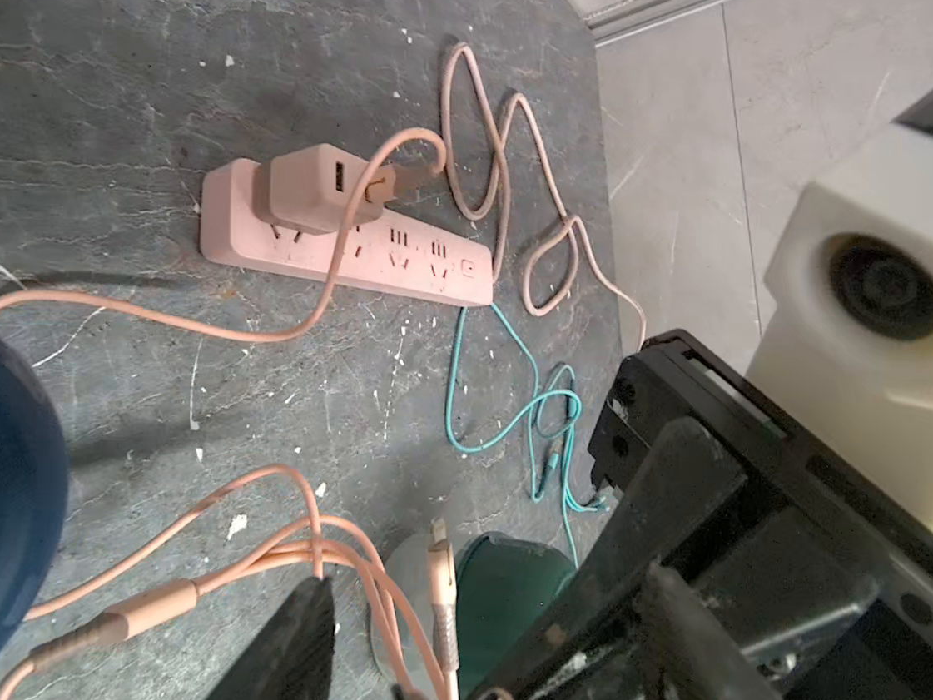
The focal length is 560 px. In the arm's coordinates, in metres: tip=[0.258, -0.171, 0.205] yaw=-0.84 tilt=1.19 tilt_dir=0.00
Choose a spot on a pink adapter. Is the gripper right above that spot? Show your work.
Pink adapter: pixel (313, 188)
Spot straight below the gripper: (9, 545)
Error right in the picture ≈ 0.054 m
Error up in the picture ≈ 0.130 m
Picture right, in the arm's axes = (cos(yaw), sin(yaw)) = (cos(-0.84), sin(-0.84)) = (0.667, -0.745)
Picture up, in the arm's axes = (-sin(yaw), cos(yaw)) = (0.745, 0.667)
Move = error right × picture right + error up × picture up = 0.054 × (0.667, -0.745) + 0.130 × (0.745, 0.667) = (0.133, 0.046) m
Target = tip + move = (0.258, -0.171) + (0.133, 0.046) = (0.391, -0.125) m
Distance to move = √(0.133² + 0.046²) = 0.141 m
Lined up (within 0.02 m)? 0.141 ≥ 0.02, so no
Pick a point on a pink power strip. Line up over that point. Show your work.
Pink power strip: pixel (409, 259)
Spot straight below the gripper: (9, 545)
Error right in the picture ≈ 0.166 m
Error up in the picture ≈ 0.144 m
Picture right, in the arm's axes = (cos(yaw), sin(yaw)) = (cos(-0.84), sin(-0.84)) = (0.667, -0.745)
Picture up, in the arm's axes = (-sin(yaw), cos(yaw)) = (0.745, 0.667)
Move = error right × picture right + error up × picture up = 0.166 × (0.667, -0.745) + 0.144 × (0.745, 0.667) = (0.218, -0.028) m
Target = tip + move = (0.258, -0.171) + (0.218, -0.028) = (0.476, -0.199) m
Distance to move = √(0.218² + (-0.028)²) = 0.220 m
Lined up before moving (within 0.02 m)? 0.220 ≥ 0.02, so no
